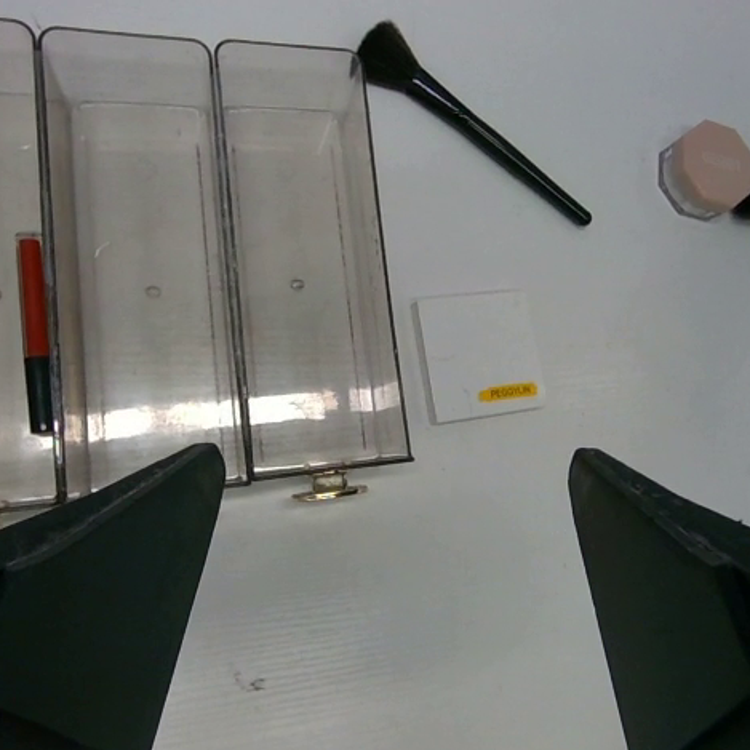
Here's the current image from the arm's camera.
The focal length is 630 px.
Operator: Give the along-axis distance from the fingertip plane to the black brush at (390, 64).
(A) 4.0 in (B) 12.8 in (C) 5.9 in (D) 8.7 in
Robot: B
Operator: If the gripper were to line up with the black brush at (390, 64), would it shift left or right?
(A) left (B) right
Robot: A
